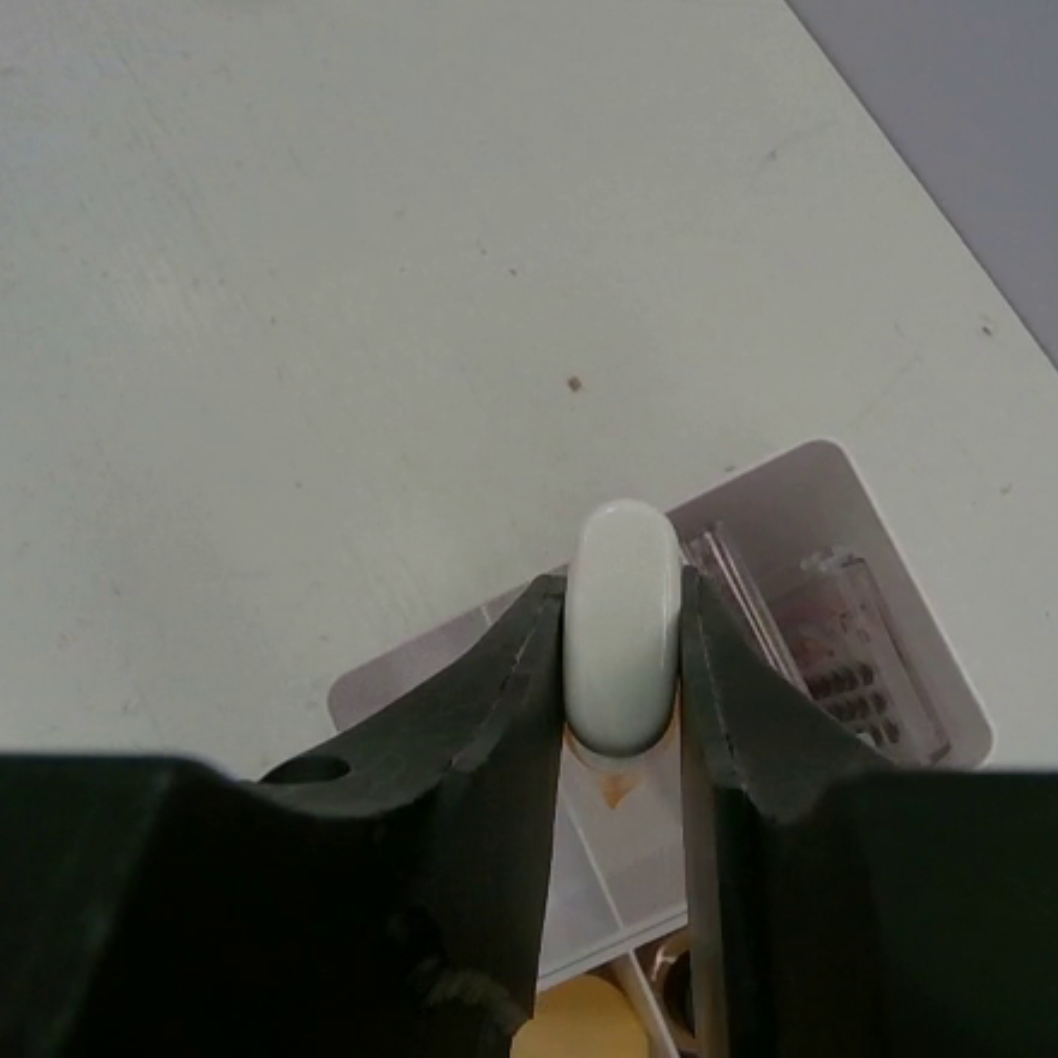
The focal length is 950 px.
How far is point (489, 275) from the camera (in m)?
0.393
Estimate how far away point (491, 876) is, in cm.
7.9
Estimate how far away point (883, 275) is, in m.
0.449
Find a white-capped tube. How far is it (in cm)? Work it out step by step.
Location: (623, 592)
Opposite edges: (612, 758), (629, 498)
Span in the image = sqrt((629 - 612)^2 + (758 - 498)^2) = 261 px
Actual span ≈ 3.6 cm
Depth = focal length * actual span / span in the image = 950 * 3.6 / 261 = 13.1 cm
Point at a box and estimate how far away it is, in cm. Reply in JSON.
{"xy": [828, 486], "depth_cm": 25.6}
